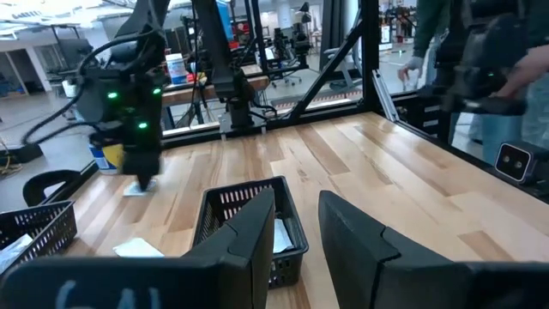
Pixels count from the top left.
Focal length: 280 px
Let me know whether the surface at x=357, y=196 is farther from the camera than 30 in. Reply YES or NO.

NO.

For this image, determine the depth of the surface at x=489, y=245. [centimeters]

29 cm.

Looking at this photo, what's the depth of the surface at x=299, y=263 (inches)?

Somewhere near 11 in.

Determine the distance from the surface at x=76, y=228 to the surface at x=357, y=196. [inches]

It comes to 17 in.

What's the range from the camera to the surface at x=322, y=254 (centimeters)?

About 32 cm from the camera.

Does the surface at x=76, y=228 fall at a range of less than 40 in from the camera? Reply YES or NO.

YES.

